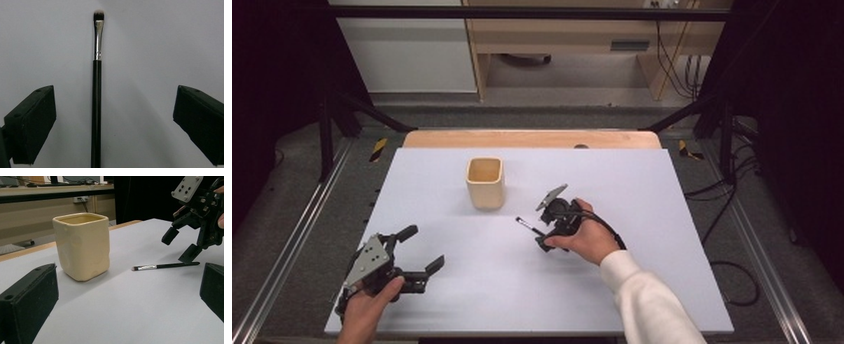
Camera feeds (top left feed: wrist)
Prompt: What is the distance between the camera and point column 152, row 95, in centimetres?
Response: 13.5 cm

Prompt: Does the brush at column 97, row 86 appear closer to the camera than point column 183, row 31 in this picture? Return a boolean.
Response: true

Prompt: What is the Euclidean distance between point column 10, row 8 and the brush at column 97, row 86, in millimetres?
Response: 109 mm

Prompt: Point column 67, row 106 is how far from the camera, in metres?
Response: 0.122 m

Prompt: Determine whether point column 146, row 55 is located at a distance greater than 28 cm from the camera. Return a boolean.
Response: false

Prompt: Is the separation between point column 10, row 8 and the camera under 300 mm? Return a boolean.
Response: true

